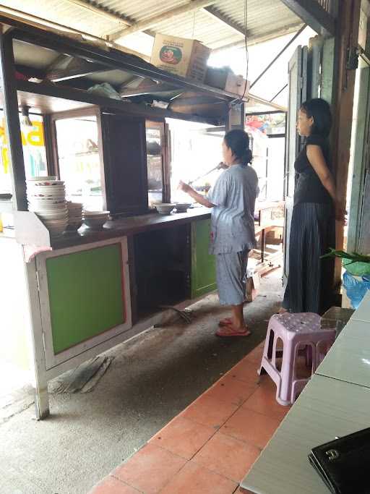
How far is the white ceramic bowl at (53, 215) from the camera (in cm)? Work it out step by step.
Endpoints: (35, 213), (67, 214)
Actual span ≈ 18.2 cm
Apparent span = √((67 − 35)² + (214 − 213)²) = 32 px
Focal length ≈ 370 px
Distance from the camera = focal length × actual span ÷ apparent span = 370 × 18.2 ÷ 32 = 210.4 cm
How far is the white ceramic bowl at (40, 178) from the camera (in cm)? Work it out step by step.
Endpoints: (28, 179), (57, 178)
Actual span ≈ 16.1 cm
Apparent span = √((57 − 28)² + (179 − 178)²) = 29 px
Distance from the camera = focal length × actual span ÷ apparent span = 370 × 16.1 ÷ 29 = 205.4 cm
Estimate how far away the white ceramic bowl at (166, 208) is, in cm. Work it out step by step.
Endpoints: (155, 207), (174, 207)
Actual span ≈ 18.2 cm
Apparent span = 174 − 155 = 19 px
Distance from the camera = focal length × actual span ÷ apparent span = 370 × 18.2 ÷ 19 = 354.4 cm
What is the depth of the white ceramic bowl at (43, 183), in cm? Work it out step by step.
Endpoints: (27, 183), (64, 183)
Actual span ≈ 20.6 cm
Apparent span = 64 − 27 = 37 px
Distance from the camera = focal length × actual span ÷ apparent span = 370 × 20.6 ÷ 37 = 206.0 cm
